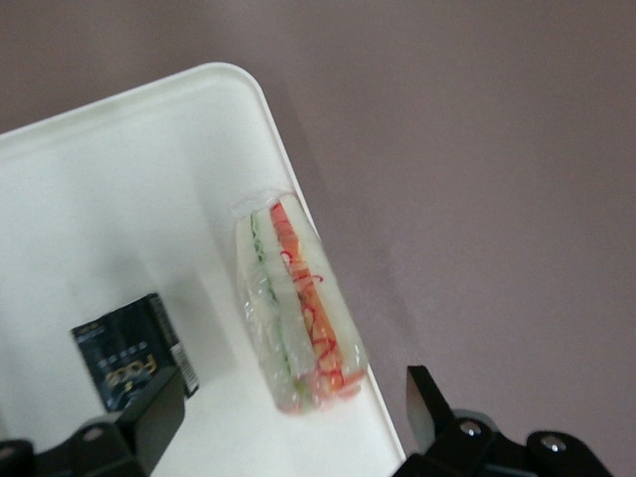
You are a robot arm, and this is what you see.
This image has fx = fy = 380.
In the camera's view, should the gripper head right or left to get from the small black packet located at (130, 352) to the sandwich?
right
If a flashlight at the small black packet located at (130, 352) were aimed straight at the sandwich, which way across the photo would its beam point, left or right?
right
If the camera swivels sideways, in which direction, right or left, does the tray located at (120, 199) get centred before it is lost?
left
